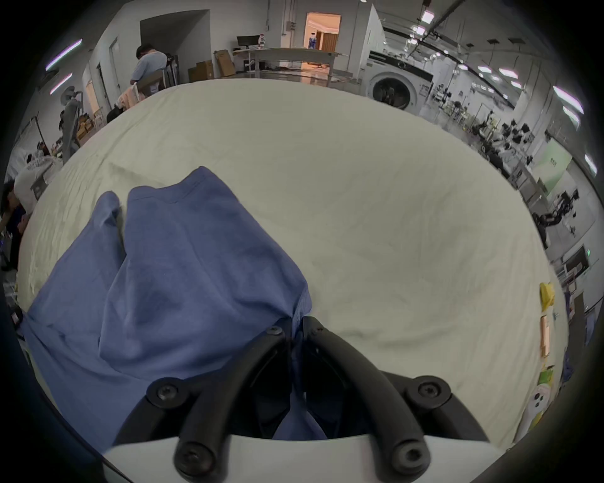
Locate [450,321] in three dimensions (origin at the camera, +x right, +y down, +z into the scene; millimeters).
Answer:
(136, 73, 115)

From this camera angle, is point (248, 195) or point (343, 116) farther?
point (343, 116)

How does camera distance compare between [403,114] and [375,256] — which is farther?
[403,114]

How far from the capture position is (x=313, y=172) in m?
0.187

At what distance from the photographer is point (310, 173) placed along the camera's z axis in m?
0.186

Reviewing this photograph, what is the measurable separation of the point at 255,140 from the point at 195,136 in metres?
0.109

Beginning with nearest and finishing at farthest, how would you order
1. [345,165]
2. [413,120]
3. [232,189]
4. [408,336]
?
[408,336] < [232,189] < [345,165] < [413,120]

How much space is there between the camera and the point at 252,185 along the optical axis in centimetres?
16.9

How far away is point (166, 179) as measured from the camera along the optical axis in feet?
0.550

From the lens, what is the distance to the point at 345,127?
0.864ft

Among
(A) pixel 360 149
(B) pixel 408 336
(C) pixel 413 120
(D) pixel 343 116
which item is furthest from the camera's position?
(C) pixel 413 120

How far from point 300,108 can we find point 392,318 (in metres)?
0.378

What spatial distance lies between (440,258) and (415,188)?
0.331 feet

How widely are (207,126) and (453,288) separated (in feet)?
1.345

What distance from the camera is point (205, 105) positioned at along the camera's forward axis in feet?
0.991

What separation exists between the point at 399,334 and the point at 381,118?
43.3 centimetres

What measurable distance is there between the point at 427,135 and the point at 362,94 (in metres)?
1.373

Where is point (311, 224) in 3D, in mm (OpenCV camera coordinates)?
(8, -15, 152)

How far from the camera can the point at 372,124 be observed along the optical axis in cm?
29.4

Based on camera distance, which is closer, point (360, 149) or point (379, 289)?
point (379, 289)

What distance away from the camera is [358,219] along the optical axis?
0.524 feet

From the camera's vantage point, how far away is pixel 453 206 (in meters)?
0.193

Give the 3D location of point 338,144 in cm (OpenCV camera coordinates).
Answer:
(5.2, -13.9, 22.7)
